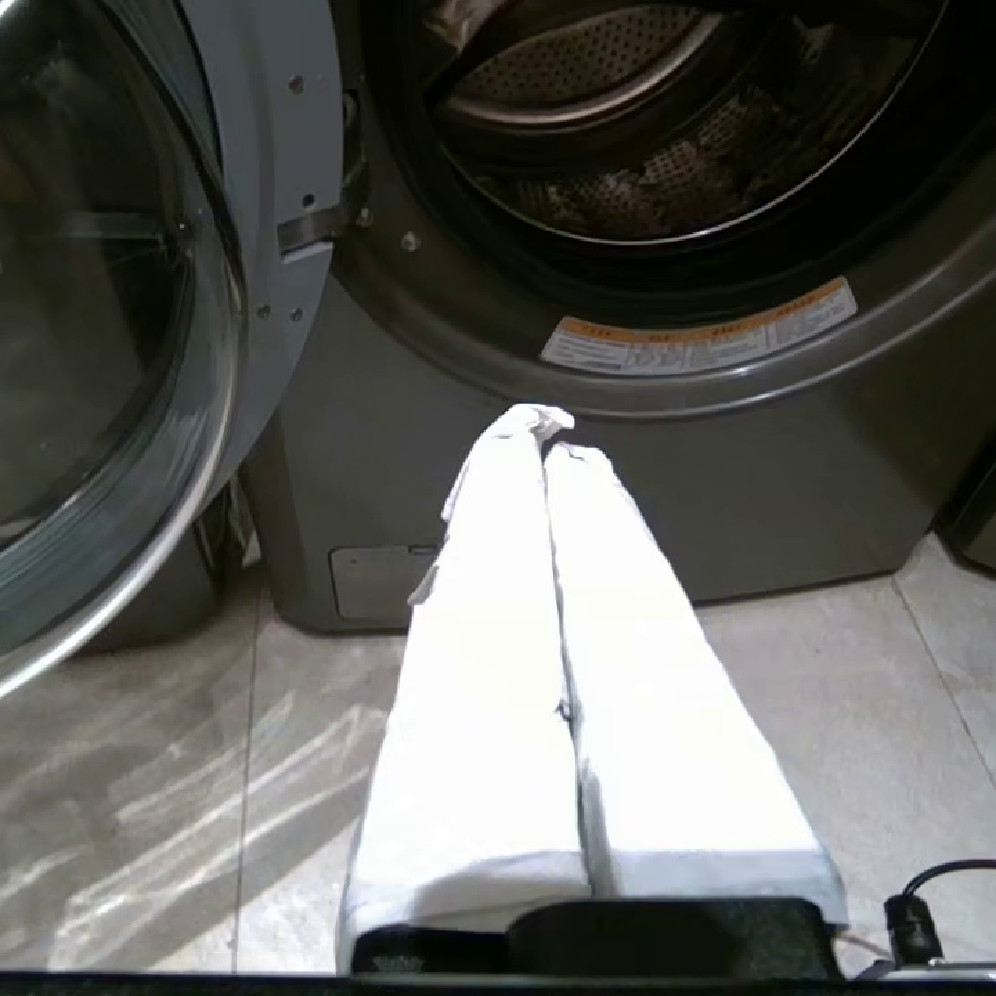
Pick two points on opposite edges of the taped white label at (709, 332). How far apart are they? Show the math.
True size ≈ 23.0 cm
Edges: (541, 357), (855, 311)
Apparent size = √((855 - 541)² + (357 - 311)²) = 317 px
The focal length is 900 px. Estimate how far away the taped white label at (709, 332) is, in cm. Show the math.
Depth = focal length × true size / apparent size = 900 × 23.0 / 317 = 65.3 cm
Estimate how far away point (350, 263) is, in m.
0.56
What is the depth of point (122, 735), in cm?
79.1
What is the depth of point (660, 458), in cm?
69.6
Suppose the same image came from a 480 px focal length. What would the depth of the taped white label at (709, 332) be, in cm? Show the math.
Depth = focal length × true size / apparent size = 480 × 23.0 / 317 = 34.8 cm
